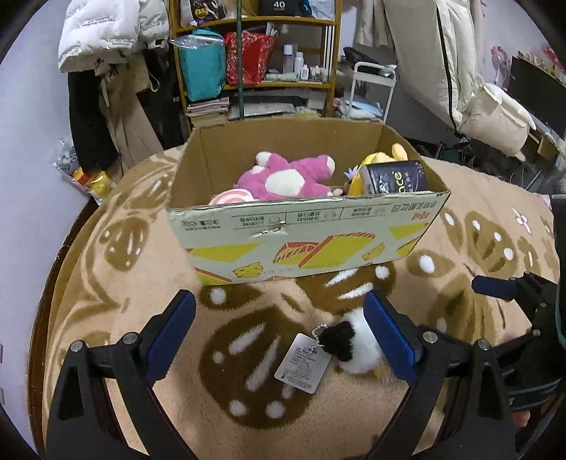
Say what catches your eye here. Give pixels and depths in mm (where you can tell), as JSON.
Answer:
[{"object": "black-and-white toy", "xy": [354, 348], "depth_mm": 182}, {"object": "pink plush", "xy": [283, 177], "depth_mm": 239}, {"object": "cardboard box", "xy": [301, 240], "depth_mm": 169}, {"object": "patterned blanket", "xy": [248, 418]}]

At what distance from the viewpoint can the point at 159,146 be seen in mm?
829

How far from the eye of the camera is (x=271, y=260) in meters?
0.185

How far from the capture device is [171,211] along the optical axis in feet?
0.422

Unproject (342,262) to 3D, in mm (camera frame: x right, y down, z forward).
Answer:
(63, 31, 211)

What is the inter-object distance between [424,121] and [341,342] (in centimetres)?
158.0

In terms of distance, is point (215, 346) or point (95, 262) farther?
point (95, 262)

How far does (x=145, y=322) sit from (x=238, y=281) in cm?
11.6

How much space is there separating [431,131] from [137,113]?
1.777 metres

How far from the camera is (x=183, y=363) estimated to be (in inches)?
6.52

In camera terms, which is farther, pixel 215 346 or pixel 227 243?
pixel 215 346

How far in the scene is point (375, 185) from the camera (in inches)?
6.58

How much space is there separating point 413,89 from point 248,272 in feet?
3.463

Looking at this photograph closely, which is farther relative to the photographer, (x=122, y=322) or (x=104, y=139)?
(x=104, y=139)

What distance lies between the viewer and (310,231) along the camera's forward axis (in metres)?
0.161

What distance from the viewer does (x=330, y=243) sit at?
18.1 cm

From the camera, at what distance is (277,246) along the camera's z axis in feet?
0.558

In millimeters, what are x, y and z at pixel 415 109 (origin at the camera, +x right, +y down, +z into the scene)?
(898, -795, 1060)
